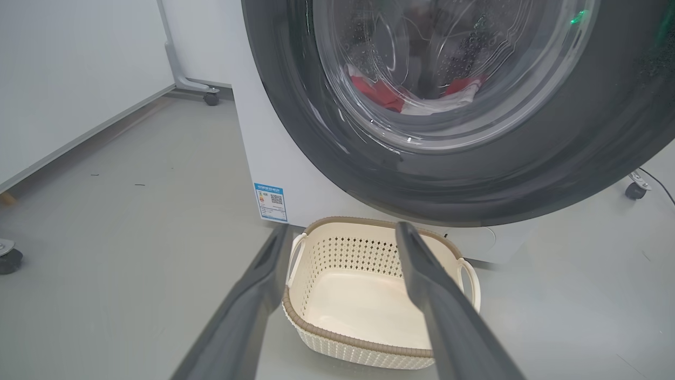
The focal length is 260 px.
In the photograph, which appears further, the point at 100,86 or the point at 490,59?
the point at 100,86

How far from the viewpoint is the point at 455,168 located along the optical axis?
1.259ft

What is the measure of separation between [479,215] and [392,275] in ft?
0.857

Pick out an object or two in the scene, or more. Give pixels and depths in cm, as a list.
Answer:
- clothes [379, 94]: 42.3 cm

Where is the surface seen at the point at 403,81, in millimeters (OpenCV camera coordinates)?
(106, -173, 426)

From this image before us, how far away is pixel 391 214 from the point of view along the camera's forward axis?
1.276 feet

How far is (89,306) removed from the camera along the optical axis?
46.1 centimetres

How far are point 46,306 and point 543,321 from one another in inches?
37.14

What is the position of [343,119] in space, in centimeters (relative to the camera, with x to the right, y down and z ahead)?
(1.0, -10.4, 39.2)

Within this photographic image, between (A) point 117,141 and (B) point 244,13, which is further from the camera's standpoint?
(A) point 117,141

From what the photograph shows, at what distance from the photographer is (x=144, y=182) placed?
28.83 inches

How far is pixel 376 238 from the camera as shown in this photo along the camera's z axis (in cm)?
50.2

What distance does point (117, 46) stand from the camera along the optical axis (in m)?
0.815

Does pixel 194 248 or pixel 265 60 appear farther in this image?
pixel 194 248

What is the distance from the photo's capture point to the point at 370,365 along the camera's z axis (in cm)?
39.5

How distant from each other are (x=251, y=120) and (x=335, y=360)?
0.428m

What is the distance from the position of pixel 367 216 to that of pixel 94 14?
0.948m

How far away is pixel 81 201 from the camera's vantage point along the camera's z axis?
657 millimetres
